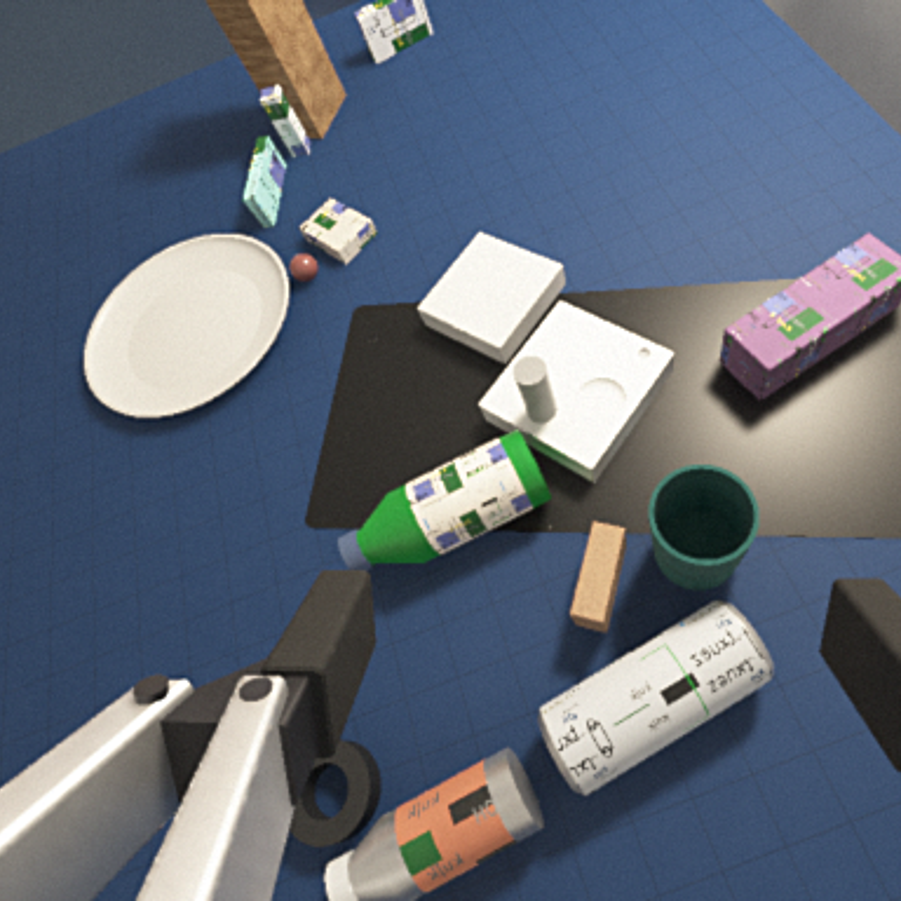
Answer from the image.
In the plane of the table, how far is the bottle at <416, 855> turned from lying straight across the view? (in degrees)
23
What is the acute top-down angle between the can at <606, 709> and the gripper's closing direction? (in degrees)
30
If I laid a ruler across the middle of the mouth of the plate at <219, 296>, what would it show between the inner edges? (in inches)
8.0
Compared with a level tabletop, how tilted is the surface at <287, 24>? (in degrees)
90
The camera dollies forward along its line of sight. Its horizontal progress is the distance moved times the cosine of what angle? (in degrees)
59
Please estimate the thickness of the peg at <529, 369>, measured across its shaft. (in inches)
0.9
